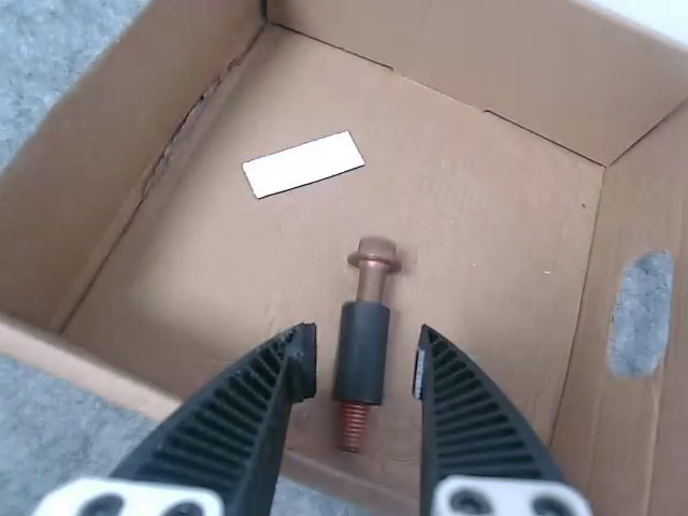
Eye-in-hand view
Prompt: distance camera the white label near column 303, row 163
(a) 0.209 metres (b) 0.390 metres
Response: (a) 0.209 metres

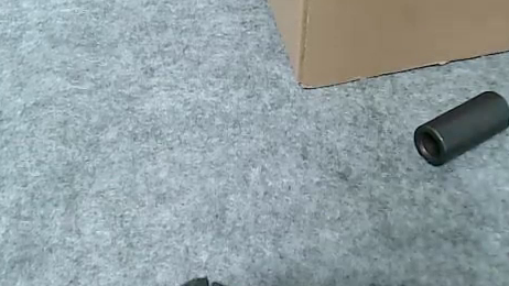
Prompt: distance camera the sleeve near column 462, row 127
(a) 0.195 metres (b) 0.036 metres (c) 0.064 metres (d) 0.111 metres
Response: (a) 0.195 metres

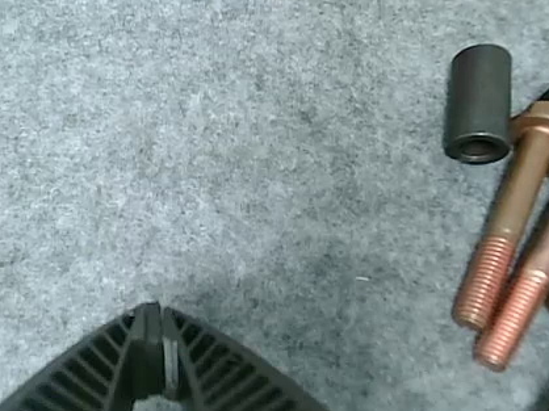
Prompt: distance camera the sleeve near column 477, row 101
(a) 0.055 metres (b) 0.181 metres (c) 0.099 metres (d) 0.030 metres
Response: (b) 0.181 metres

